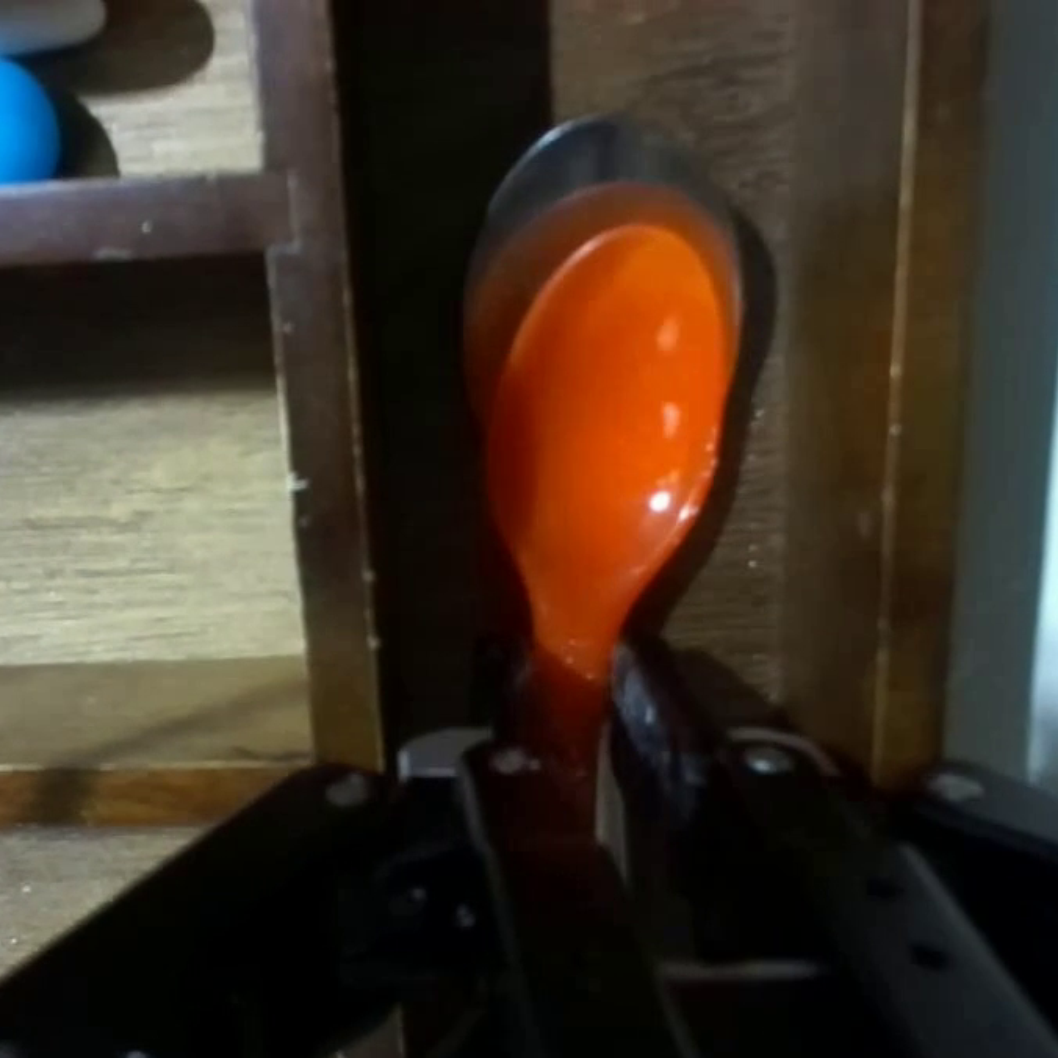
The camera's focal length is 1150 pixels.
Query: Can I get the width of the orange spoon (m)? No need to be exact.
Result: 0.03 metres
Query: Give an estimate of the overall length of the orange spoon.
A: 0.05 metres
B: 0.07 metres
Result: B
